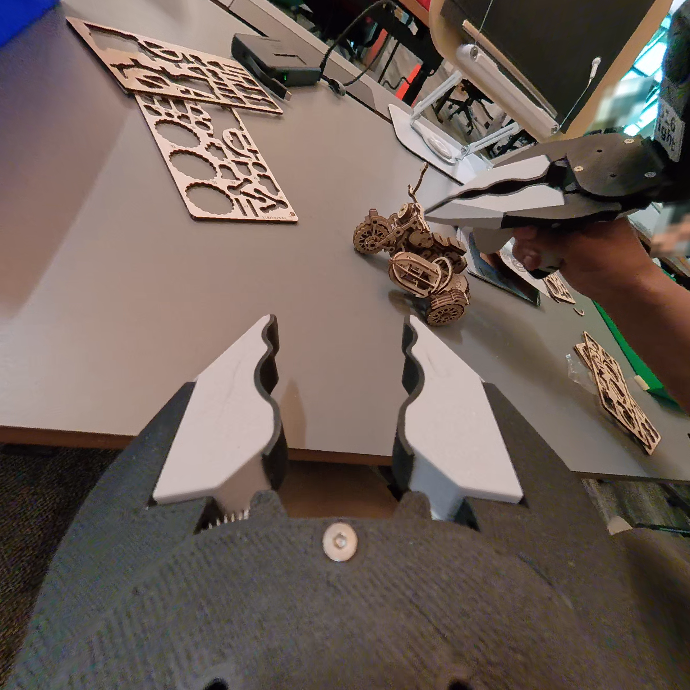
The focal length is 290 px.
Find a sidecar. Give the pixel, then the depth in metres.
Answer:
[410,257], 0.250 metres

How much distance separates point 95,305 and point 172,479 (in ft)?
0.446

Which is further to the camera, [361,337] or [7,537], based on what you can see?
[7,537]

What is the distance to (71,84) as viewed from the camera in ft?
0.690

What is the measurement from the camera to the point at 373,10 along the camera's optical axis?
1.371m

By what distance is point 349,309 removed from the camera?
243mm

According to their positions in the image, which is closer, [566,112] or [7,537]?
[566,112]

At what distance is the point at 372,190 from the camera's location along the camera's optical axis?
36.7 centimetres

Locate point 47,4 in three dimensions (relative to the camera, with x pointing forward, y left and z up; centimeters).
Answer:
(23.0, 23.6, 27.0)

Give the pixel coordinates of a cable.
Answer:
[277,88]

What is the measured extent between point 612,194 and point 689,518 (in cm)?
273.5

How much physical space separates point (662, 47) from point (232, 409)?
7.520 meters

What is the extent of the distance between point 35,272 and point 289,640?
7.68 inches

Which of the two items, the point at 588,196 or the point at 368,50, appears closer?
the point at 588,196

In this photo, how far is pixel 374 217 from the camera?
0.838ft

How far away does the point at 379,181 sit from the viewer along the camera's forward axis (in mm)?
390

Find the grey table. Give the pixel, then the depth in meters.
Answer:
[112, 298], 0.156 meters

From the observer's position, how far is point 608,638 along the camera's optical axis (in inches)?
1.69

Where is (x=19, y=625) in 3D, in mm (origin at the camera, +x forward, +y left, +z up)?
(517, 581, -501)

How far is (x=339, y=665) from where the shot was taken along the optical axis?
0.125ft

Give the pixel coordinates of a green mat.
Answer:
(634,358)
